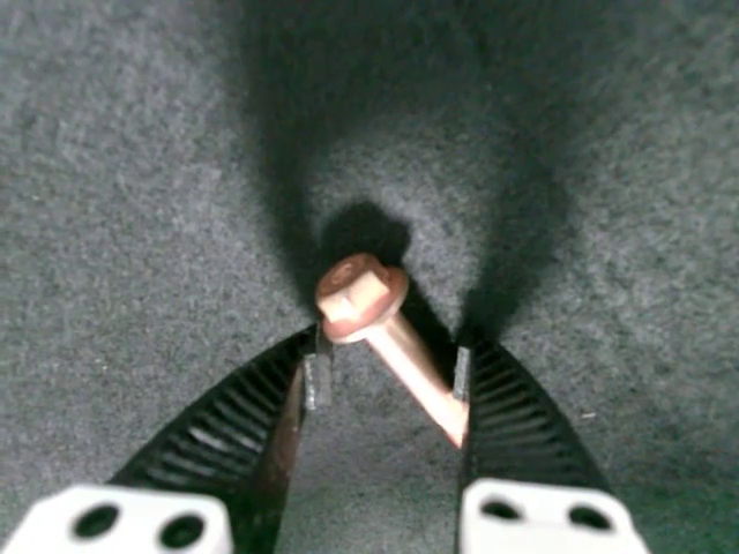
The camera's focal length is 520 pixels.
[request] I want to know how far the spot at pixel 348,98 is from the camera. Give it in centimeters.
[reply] 10.0
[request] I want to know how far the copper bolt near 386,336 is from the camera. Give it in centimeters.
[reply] 11.6
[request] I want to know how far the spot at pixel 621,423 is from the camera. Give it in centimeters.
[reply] 12.3
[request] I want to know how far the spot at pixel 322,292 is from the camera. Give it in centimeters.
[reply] 11.5
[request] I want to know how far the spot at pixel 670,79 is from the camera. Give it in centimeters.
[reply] 8.9
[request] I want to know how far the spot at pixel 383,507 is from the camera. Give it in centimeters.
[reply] 15.4
